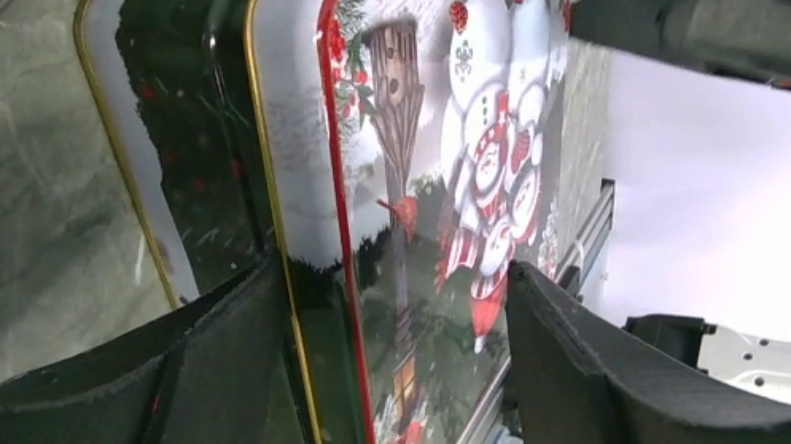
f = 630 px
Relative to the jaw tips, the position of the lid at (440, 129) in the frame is higher.
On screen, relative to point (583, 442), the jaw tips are higher.
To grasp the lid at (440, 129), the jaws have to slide right.
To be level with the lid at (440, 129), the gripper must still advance 3.9 centimeters.
